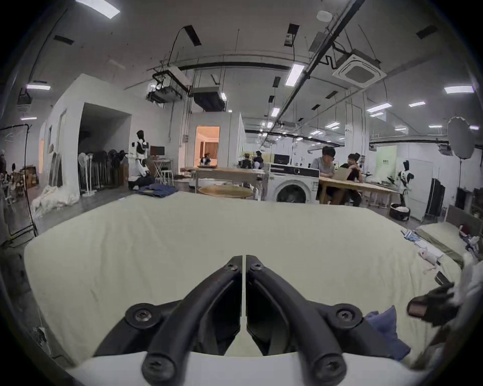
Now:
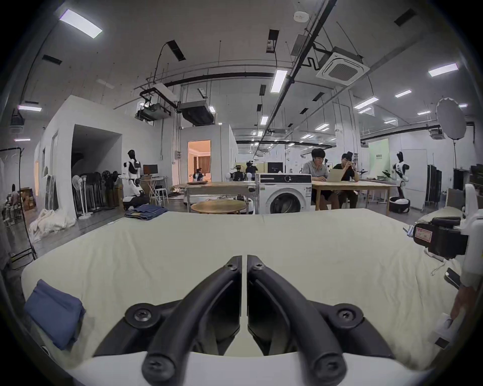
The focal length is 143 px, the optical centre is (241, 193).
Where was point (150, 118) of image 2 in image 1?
[161, 100]
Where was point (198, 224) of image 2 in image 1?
[211, 205]
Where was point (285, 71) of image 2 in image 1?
[302, 66]
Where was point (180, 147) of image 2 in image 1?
[188, 131]
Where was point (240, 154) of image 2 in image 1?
[247, 143]
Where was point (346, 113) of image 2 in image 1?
[358, 115]
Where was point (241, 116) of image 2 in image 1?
[252, 106]
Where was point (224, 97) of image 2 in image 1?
[236, 85]
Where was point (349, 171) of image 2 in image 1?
[354, 171]
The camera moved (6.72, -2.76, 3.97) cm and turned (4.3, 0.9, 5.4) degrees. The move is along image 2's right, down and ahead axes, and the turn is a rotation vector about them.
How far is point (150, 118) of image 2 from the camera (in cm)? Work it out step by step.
Same point in image 1: (161, 100)
Lens distortion: too large to triangulate
Estimated depth ~ 472.0 cm
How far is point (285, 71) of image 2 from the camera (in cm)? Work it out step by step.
Same point in image 1: (302, 66)
Lens distortion: too large to triangulate
Estimated depth ~ 258.9 cm
